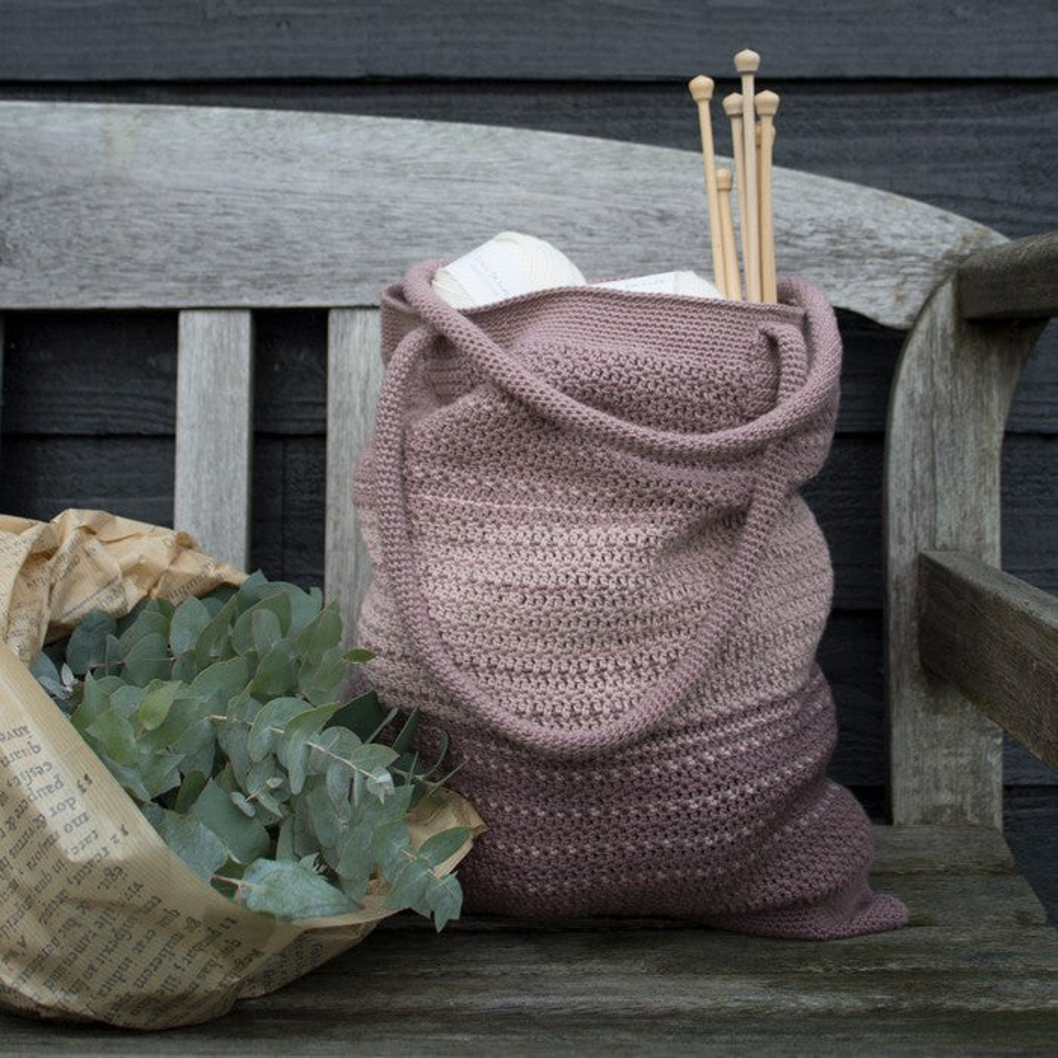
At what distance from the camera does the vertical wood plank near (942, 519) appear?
142.9 centimetres
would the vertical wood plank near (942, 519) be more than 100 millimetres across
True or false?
False
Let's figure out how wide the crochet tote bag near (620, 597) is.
37.9 centimetres
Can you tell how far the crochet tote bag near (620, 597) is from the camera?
115.6 centimetres
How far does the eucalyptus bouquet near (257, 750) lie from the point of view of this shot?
110.4 centimetres
